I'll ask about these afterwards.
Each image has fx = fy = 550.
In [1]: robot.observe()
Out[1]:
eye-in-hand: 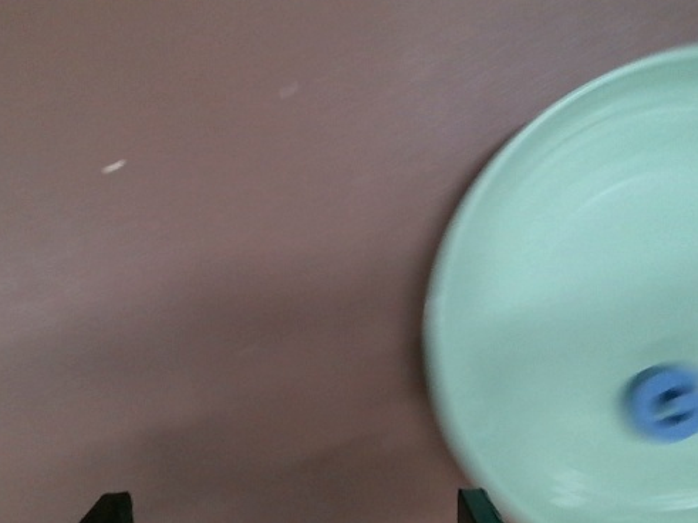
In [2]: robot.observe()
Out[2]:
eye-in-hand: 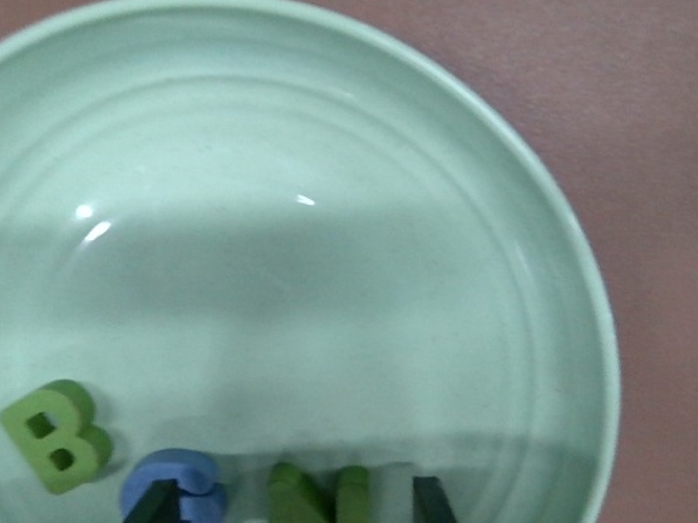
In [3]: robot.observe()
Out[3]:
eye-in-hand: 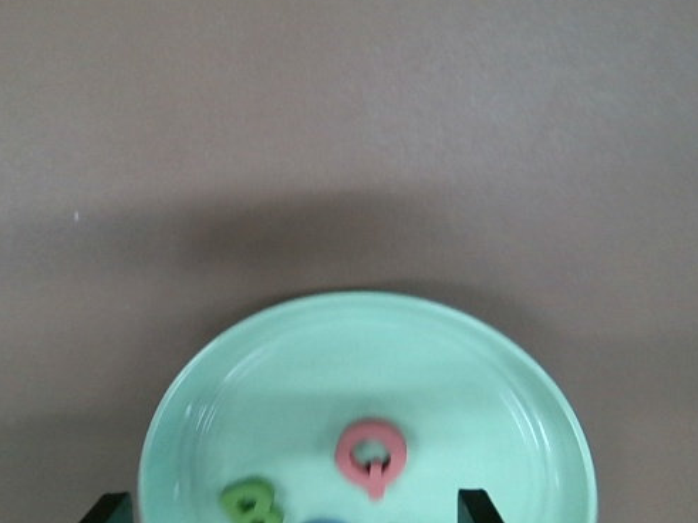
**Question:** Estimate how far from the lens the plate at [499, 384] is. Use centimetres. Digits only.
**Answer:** 23.4

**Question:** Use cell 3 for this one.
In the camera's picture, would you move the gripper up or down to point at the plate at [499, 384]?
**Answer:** up

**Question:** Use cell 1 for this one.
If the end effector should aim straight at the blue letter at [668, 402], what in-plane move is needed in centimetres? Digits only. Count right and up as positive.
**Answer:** 14.9, 1.1

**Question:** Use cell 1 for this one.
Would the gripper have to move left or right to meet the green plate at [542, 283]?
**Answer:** right

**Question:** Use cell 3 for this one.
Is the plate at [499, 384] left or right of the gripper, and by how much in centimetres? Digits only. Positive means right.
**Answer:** 8.3

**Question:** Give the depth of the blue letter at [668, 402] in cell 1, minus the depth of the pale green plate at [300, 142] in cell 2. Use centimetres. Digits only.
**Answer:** 8.5

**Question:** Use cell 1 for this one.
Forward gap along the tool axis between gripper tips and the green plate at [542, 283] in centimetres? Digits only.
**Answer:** 6.4

